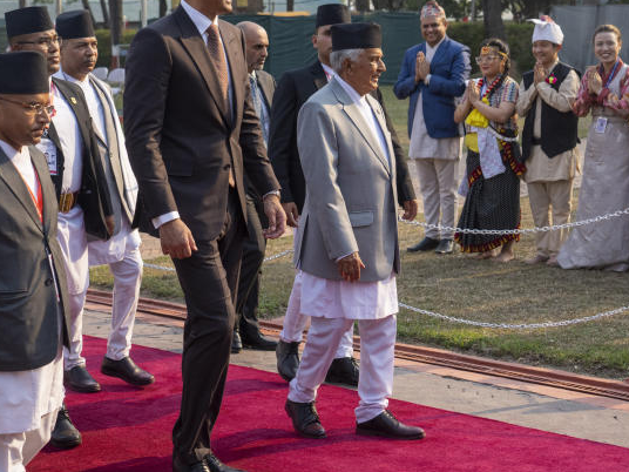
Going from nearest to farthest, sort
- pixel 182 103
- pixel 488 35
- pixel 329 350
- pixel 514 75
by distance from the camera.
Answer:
pixel 182 103, pixel 329 350, pixel 488 35, pixel 514 75

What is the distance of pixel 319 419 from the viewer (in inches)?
226

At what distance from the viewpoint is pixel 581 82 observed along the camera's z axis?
932 centimetres

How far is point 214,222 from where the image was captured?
4.63m

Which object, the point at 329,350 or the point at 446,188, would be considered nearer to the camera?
the point at 329,350

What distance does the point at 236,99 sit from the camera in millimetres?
4789

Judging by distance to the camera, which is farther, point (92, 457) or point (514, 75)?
point (514, 75)

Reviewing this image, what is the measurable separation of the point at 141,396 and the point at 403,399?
144 centimetres

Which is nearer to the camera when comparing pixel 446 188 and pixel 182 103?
pixel 182 103

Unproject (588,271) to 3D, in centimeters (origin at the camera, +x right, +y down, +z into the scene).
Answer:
(224, 29, 935)

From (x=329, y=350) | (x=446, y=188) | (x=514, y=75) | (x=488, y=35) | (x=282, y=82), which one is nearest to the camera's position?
(x=329, y=350)

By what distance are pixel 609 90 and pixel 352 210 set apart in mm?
4478

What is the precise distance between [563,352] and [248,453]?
2.44m

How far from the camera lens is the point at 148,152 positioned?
4425 millimetres

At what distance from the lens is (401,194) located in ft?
20.0

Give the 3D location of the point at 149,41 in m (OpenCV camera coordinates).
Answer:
(-0.66, -0.78, 4.51)

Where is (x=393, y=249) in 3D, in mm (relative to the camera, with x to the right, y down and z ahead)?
(376, 63, 5412)

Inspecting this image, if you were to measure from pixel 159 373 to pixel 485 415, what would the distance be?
1.99 m

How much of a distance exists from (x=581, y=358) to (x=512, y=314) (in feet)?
3.96

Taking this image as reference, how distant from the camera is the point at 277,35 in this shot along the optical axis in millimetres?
32202

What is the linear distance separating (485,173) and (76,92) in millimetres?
4663

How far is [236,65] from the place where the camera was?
4823mm

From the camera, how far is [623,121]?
9.20m
